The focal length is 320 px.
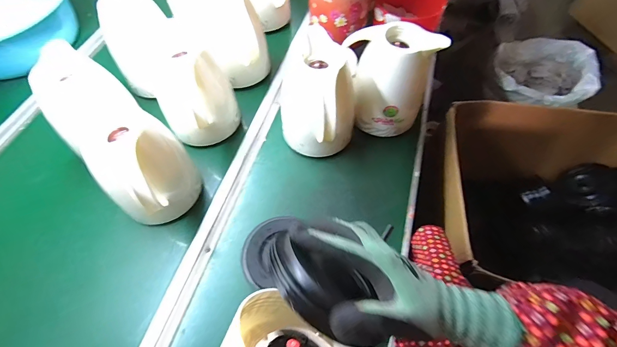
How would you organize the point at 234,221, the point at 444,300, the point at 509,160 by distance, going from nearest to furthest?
the point at 444,300 → the point at 234,221 → the point at 509,160

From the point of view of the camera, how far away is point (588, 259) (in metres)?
0.926

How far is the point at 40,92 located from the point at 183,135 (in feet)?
0.790

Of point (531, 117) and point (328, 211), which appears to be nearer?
point (328, 211)

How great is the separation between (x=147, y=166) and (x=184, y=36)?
1.410ft

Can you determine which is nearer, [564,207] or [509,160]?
[564,207]

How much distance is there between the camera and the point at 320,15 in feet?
2.700

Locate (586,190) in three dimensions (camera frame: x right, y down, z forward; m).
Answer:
(0.901, 0.054, 1.027)

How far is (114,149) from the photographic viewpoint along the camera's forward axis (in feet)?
1.577

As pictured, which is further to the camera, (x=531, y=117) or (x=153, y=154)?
(x=531, y=117)

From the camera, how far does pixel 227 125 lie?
2.275 feet

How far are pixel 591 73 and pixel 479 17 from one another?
0.811 m

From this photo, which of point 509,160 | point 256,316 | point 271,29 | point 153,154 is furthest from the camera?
point 509,160

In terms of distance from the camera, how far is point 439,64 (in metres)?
2.122

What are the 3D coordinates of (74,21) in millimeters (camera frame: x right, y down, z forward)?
(-666, -434, 904)

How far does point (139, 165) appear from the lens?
0.460 metres

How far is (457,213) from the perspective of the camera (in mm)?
701

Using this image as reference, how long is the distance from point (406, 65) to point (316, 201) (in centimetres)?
30.4

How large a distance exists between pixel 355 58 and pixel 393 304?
1.556ft

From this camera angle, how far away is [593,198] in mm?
1016

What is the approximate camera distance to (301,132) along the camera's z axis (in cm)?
64.5

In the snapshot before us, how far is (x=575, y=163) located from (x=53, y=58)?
55.73 inches

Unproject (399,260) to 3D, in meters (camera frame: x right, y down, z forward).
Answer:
(0.089, 0.085, 0.310)
